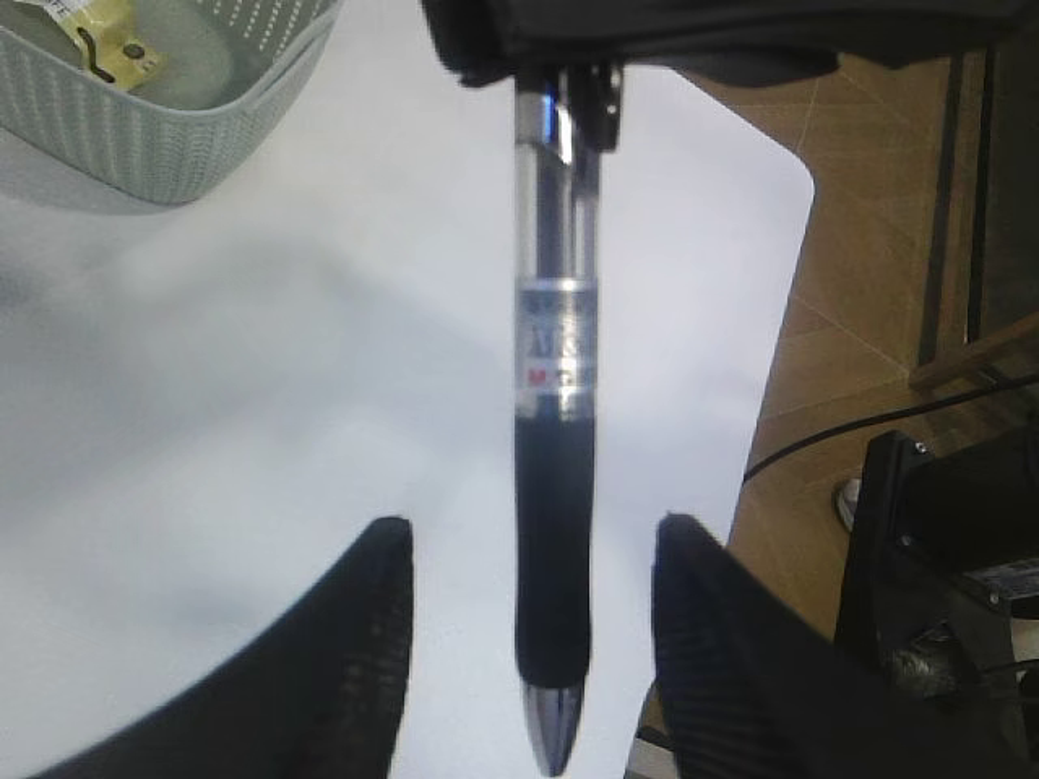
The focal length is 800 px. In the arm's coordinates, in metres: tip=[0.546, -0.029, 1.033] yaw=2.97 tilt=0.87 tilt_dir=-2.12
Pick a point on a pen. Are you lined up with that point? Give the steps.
Pen: at (554, 487)
Where the gripper would land if lowered straight down: (535, 573)
Error right in the image ≈ -0.008 m (measured in the arm's xy plane; from this camera angle, the point appears right of the landing spot)
Error up in the image ≈ 0.007 m
Image right, in the arm's axes = (cos(yaw), sin(yaw)) = (cos(2.97), sin(2.97)) = (-0.985, 0.171)
Image up, in the arm's axes = (-sin(yaw), cos(yaw)) = (-0.171, -0.985)
Move = error right · image right + error up · image up = -0.008 · (-0.985, 0.171) + 0.007 · (-0.171, -0.985) = (0.007, -0.008) m
Goal = tip + move = (0.546, -0.029) + (0.007, -0.008) = (0.553, -0.037) m
Distance to move = √(0.007² + (-0.008)²) = 0.011 m
Lined up (within 0.02 m)? 0.011 < 0.02, so yes
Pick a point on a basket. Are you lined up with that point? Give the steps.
Basket: at (179, 140)
Where the gripper would land if lowered straight down: (535, 573)
Error right in the image ≈ -0.077 m
Error up in the image ≈ 0.216 m
Image right, in the arm's axes = (cos(yaw), sin(yaw)) = (cos(2.97), sin(2.97)) = (-0.985, 0.171)
Image up, in the arm's axes = (-sin(yaw), cos(yaw)) = (-0.171, -0.985)
Move = error right · image right + error up · image up = -0.077 · (-0.985, 0.171) + 0.216 · (-0.171, -0.985) = (0.039, -0.226) m
Goal = tip + move = (0.546, -0.029) + (0.039, -0.226) = (0.585, -0.255) m
Distance to move = √(0.039² + (-0.226)²) = 0.229 m
Lined up (within 0.02 m)? 0.229 ≥ 0.02, so no
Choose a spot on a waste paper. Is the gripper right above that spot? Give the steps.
Waste paper: at (96, 25)
Where the gripper would land if lowered straight down: (535, 573)
Error right in the image ≈ -0.133 m
Error up in the image ≈ 0.320 m
Image right, in the arm's axes = (cos(yaw), sin(yaw)) = (cos(2.97), sin(2.97)) = (-0.985, 0.171)
Image up, in the arm's axes = (-sin(yaw), cos(yaw)) = (-0.171, -0.985)
Move = error right · image right + error up · image up = -0.133 · (-0.985, 0.171) + 0.320 · (-0.171, -0.985) = (0.076, -0.338) m
Goal = tip + move = (0.546, -0.029) + (0.076, -0.338) = (0.622, -0.367) m
Distance to move = √(0.076² + (-0.338)²) = 0.346 m
Lined up (within 0.02 m)? 0.346 ≥ 0.02, so no
